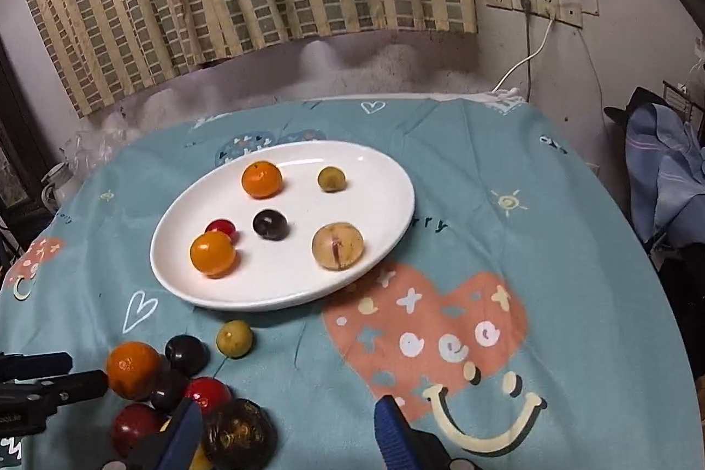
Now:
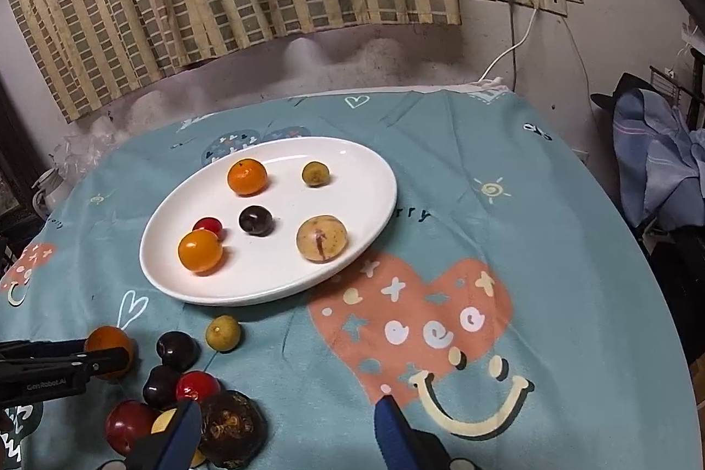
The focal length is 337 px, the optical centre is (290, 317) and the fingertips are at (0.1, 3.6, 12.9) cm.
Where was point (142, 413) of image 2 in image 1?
[148, 417]
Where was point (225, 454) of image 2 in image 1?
[233, 464]
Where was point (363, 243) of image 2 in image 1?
[380, 252]
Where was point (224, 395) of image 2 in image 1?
[235, 403]
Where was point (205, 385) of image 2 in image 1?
[215, 392]
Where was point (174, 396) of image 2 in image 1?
[180, 400]
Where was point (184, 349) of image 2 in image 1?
[193, 353]
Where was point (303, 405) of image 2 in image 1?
[314, 415]
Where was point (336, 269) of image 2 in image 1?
[351, 278]
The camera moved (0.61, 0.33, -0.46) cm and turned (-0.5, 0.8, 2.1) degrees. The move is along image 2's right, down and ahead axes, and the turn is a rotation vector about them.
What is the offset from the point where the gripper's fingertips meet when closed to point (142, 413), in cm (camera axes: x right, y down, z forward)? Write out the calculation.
In image 1: (148, 417)
Lens distortion: too large to triangulate
Depth by eye ≈ 20.6 cm
Right of the camera ≈ -10.0 cm
Down from the camera ≈ 6.5 cm
Offset = (right, down, depth) − fingertips = (-10.0, 6.5, 20.6) − (0.1, 3.6, 12.9) = (-10.1, 2.9, 7.7) cm
Would the fingertips close on that exact spot? no
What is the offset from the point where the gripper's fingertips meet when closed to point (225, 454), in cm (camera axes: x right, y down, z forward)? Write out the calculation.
In image 1: (233, 464)
Lens distortion: small
With the camera's turn undone = (233, 464) rotated by (0.5, -0.8, -2.1) degrees = (234, 463)
Parallax in x = 234 − 225 = 9 px, too small to triangulate
Depth by eye ≈ 18.0 cm
Right of the camera ≈ -3.7 cm
Down from the camera ≈ 7.9 cm
Offset = (right, down, depth) − fingertips = (-3.7, 7.9, 18.0) − (0.1, 3.6, 12.9) = (-3.8, 4.3, 5.1) cm
Would the fingertips close on that exact spot? no
